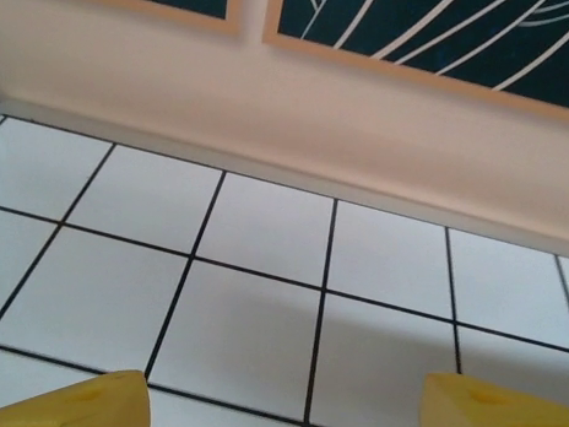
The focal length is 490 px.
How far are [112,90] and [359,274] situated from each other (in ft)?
0.89

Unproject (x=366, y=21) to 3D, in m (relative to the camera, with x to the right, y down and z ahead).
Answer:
(0.060, -0.141, 0.358)

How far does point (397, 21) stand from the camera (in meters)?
0.35

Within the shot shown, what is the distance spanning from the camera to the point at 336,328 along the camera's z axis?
33.6 cm

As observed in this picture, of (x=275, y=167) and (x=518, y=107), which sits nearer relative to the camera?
(x=518, y=107)

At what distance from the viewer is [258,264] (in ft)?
1.19

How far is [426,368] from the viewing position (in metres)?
0.33

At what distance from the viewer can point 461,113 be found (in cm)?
39.4

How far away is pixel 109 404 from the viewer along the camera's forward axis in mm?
75

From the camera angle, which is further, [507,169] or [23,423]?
[507,169]

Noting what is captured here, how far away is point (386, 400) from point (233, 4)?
0.986ft

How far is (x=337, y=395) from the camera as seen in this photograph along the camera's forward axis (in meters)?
0.30

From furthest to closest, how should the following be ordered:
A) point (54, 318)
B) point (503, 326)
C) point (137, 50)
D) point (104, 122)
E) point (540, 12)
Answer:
point (104, 122) → point (137, 50) → point (503, 326) → point (540, 12) → point (54, 318)

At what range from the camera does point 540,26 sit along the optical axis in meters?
0.34

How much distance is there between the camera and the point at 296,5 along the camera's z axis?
359 mm

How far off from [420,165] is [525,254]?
11.9 centimetres

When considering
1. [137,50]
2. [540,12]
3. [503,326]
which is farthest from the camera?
[137,50]

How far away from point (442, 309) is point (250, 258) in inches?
5.83

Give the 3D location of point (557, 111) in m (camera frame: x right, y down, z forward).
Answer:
(0.213, -0.080, 0.380)

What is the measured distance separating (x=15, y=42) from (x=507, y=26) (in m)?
0.40

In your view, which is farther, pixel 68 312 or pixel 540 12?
pixel 540 12

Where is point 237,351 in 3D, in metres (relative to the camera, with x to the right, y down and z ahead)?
(-0.030, 0.089, 0.310)

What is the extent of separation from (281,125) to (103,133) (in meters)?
0.16
